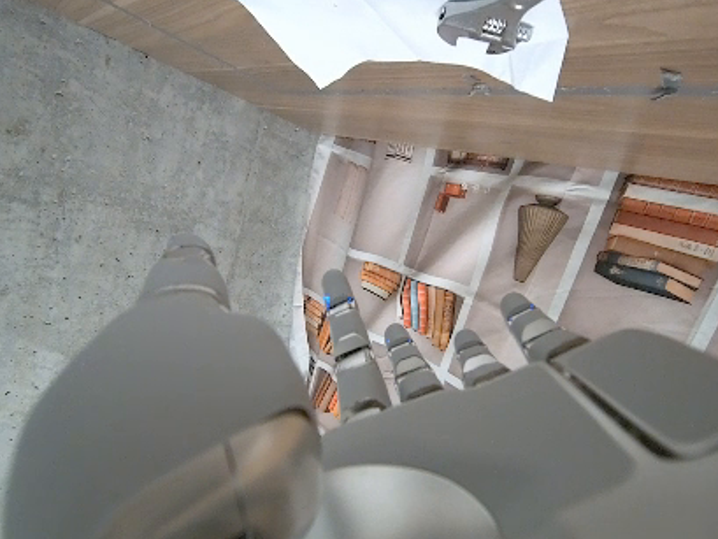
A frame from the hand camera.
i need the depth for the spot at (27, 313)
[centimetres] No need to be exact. I'd estimate 72 centimetres.
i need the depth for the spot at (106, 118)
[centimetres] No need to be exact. I'd estimate 74 centimetres.
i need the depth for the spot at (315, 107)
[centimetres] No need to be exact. I'd estimate 76 centimetres.
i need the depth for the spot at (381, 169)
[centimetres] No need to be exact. I'd estimate 90 centimetres.
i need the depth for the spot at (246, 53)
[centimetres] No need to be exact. I'd estimate 56 centimetres.
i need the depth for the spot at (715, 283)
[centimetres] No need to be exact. I'd estimate 48 centimetres.
